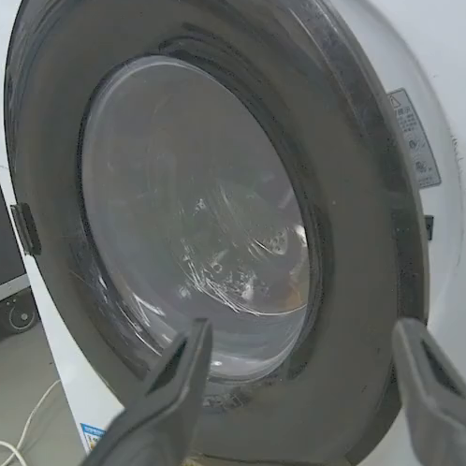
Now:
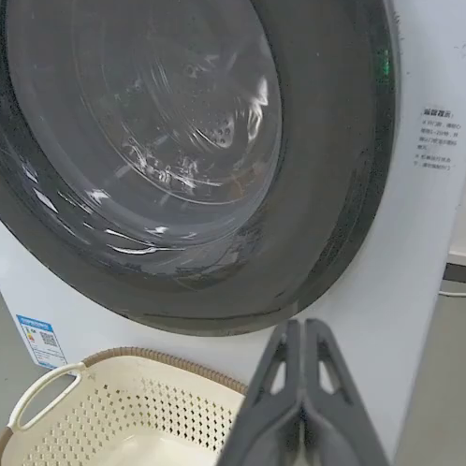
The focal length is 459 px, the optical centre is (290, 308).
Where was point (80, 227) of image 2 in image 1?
[140, 342]
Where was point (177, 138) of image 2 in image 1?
[236, 249]
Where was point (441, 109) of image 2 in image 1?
out of view
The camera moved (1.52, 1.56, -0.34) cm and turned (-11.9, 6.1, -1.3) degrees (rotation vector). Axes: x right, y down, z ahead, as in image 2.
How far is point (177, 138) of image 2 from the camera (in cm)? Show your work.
Match in image 1: (236, 249)
Lens distortion: small
With the camera's turn undone = (236, 249) rotated by (11.9, -6.1, 1.3) degrees = (184, 144)
Disparity in x = 184 - 177 = 7 px, too small to triangulate
Estimated depth ≈ 48.2 cm
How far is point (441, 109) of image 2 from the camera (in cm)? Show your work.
Match in image 1: out of view, so can't triangulate
Estimated depth ≈ 34.6 cm
